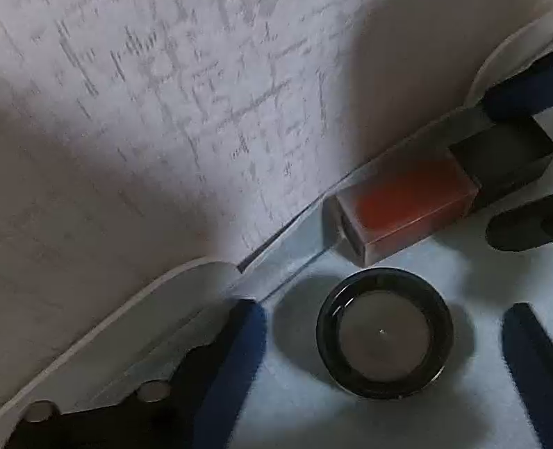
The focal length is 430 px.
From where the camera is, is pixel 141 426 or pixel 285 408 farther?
pixel 285 408

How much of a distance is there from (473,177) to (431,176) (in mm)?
14

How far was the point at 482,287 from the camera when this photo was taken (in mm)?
136

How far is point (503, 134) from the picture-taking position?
0.430 feet

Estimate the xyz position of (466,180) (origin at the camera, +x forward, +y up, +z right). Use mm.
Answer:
(127, 14, 61)

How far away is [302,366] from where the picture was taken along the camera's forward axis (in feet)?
0.47

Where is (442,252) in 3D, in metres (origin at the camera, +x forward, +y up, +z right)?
(0.143, -0.010, 0.058)

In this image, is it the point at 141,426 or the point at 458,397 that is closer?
the point at 141,426

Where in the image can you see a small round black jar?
[383,334]

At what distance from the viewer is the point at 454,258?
0.465ft

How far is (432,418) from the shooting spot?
0.417 ft

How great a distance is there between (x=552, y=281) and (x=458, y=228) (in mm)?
41

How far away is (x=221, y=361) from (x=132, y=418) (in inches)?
1.03

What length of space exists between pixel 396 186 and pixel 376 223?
1.5cm

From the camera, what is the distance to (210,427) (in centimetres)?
8.0

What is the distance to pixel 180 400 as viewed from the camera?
80mm

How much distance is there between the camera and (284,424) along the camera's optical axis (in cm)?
13.6

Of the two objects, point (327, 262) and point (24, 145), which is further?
point (327, 262)
